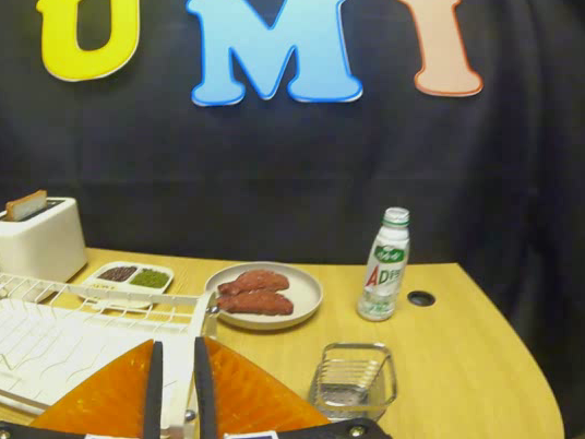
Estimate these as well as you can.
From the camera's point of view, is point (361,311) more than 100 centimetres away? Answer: nope
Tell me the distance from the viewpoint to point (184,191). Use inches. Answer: 28.8 inches
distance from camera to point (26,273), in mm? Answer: 459 millimetres
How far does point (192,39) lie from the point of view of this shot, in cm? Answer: 63.5 centimetres
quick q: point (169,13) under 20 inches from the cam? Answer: nope
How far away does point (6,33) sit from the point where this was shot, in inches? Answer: 22.7 inches
